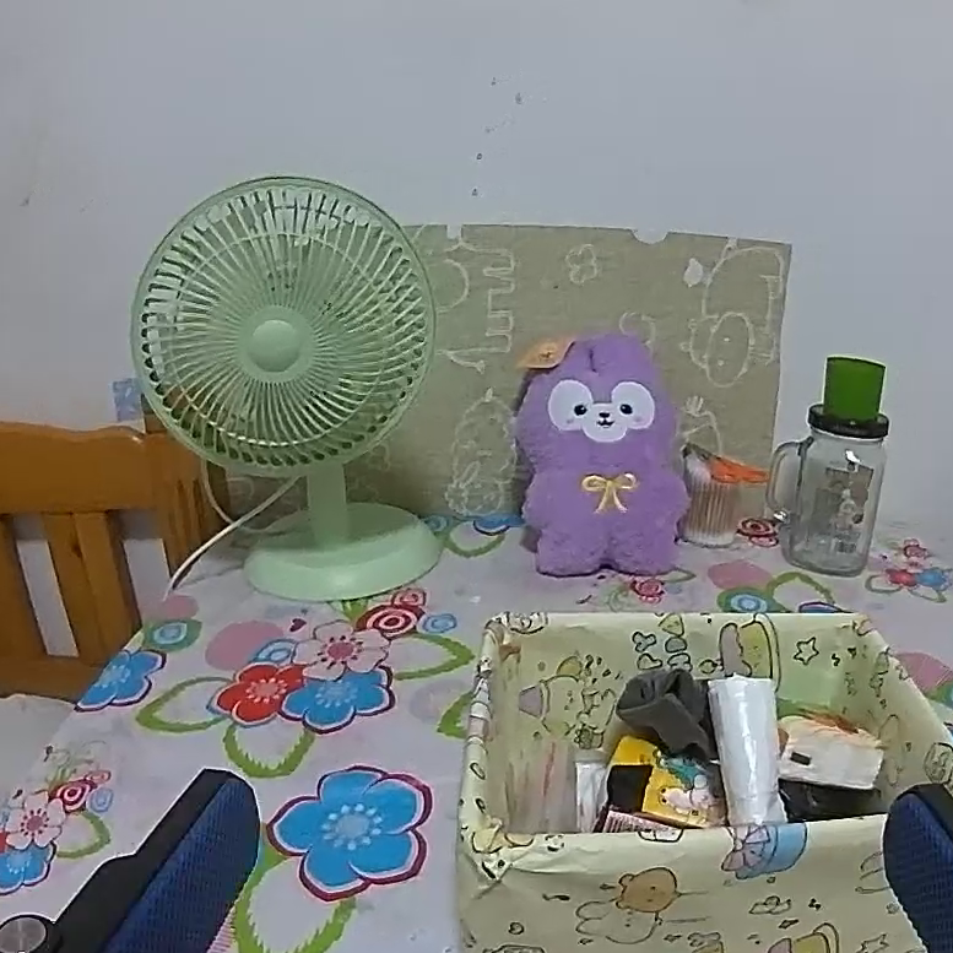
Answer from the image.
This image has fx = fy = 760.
### If the green desk fan should be pushed toward the purple plush toy, do the fingers go on its right or left side in the camera image? Format: JSON
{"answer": "left"}

### Once the picture is given a quarter turn to the right, is the purple plush toy positioned lower or higher than the green desk fan? Format: JSON
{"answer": "lower"}

